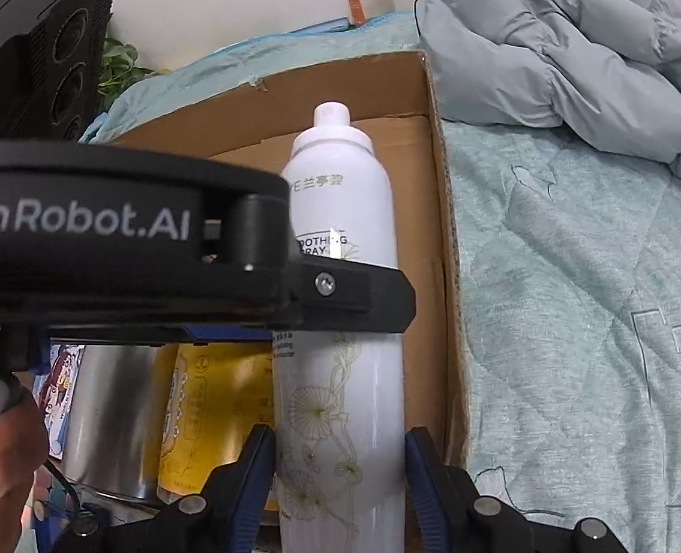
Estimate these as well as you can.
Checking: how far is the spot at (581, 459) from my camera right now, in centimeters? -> The depth is 15.9 cm.
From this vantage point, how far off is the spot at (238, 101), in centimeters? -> About 35.2 cm from the camera.
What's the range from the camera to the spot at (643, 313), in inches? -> The spot at (643, 313) sits about 7.5 in away.
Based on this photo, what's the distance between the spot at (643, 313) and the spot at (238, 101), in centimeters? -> About 40.4 cm apart.
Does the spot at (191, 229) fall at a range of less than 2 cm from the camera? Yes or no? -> no
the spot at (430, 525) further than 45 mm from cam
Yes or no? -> yes
